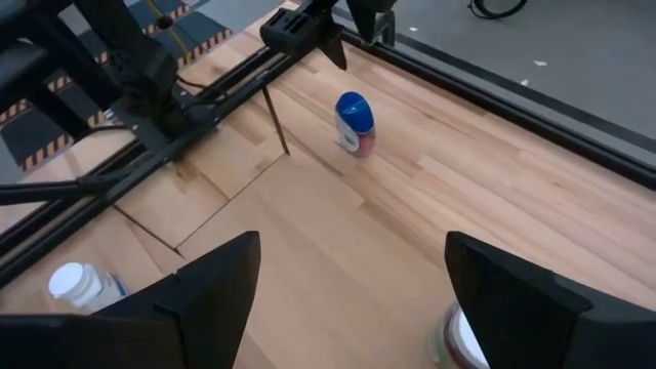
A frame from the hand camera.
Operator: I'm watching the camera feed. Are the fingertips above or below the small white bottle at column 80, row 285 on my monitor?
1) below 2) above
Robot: 2
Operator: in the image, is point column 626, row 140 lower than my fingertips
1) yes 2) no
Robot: 2
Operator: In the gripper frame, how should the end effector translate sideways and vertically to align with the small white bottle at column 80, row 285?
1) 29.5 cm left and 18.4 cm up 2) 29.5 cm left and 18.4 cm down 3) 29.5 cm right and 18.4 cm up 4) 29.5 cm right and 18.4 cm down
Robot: 2
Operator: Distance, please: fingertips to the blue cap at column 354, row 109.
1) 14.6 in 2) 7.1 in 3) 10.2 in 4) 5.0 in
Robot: 1
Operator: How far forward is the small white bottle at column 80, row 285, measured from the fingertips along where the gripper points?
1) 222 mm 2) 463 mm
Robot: 1
